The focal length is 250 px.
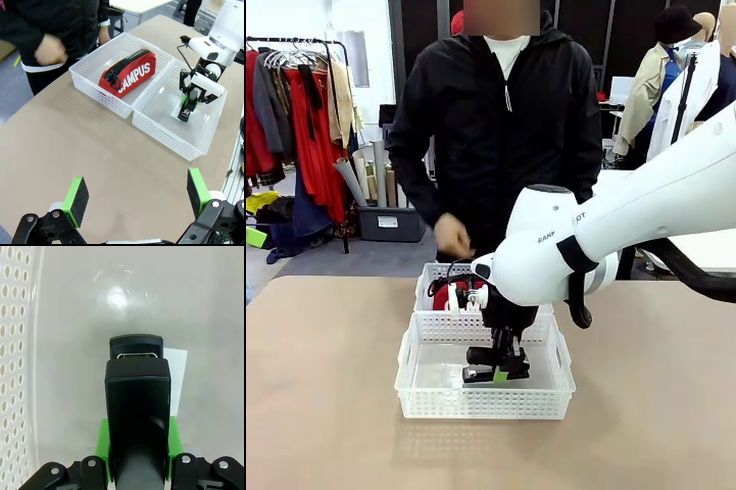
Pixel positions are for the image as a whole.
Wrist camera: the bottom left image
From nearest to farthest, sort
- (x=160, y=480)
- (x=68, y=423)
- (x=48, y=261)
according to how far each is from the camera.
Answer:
(x=160, y=480)
(x=48, y=261)
(x=68, y=423)

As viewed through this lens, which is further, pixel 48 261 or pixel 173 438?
pixel 48 261

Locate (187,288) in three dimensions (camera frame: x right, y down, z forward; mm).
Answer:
(45, -55, 160)

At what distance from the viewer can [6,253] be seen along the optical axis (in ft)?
0.403

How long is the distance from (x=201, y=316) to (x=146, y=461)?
0.343 feet

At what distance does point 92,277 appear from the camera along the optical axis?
0.531 ft

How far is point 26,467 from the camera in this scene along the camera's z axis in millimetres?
181

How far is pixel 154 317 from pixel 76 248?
0.074 meters

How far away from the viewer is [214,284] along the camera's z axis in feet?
0.517

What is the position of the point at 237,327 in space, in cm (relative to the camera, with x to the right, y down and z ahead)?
(8.3, -2.9, 16.3)

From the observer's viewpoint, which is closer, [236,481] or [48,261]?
[236,481]

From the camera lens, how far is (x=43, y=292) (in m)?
0.166

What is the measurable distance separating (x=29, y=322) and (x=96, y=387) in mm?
68

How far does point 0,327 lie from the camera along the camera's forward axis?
0.440 feet

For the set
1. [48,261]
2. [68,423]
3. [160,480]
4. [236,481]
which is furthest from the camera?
[68,423]

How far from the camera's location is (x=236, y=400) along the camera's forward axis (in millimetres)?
174

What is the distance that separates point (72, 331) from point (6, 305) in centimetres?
5.1

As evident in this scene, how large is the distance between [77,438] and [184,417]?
0.278 feet

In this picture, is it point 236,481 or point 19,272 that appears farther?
point 19,272

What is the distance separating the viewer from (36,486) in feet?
0.316

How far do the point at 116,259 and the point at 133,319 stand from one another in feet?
0.145

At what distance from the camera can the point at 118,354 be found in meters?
0.146

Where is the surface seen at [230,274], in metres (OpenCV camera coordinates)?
(0.077, -0.067, 0.155)
